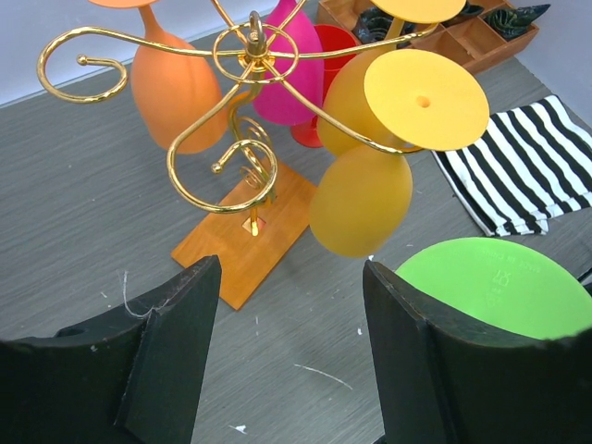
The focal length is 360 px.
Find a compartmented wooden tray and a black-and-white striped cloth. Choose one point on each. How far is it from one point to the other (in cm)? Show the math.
Compartmented wooden tray: pixel (469, 42), depth ≈ 71.0 cm
Black-and-white striped cloth: pixel (524, 175), depth ≈ 60.2 cm
Gap across the image ≈ 28.2 cm
Depth gap = 71.0 - 60.2 = 10.8 cm
Distance = √(gap across the image² + depth gap²) = √(28.2² + 10.8²) = 30.2 cm
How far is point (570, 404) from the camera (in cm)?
4.3
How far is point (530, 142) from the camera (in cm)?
63.1
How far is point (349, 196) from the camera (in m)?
0.279
